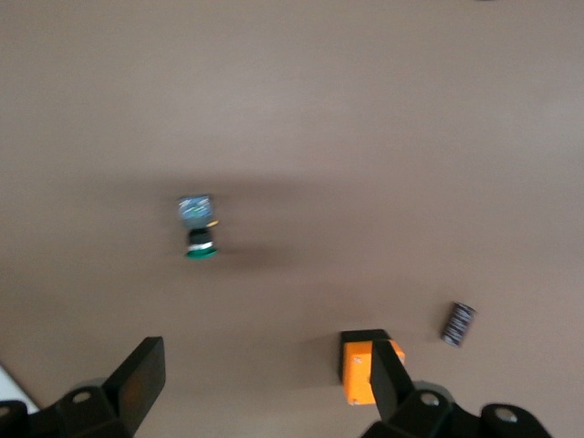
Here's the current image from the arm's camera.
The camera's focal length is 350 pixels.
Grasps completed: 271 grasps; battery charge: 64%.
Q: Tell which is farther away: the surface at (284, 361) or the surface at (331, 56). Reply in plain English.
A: The surface at (284, 361) lies farther out.
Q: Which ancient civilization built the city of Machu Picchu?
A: Machu Picchu was built by the Inca civilization.
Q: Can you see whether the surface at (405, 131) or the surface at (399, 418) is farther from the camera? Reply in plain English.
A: The surface at (405, 131) is further.
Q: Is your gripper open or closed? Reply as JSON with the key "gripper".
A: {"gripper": "open"}
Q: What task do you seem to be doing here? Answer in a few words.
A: Picking up small objects
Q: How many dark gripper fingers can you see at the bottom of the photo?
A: There are two dark gripper fingers in view.
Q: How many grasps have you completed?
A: I have completed 271 grasps.
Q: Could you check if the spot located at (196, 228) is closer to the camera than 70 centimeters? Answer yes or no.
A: yes
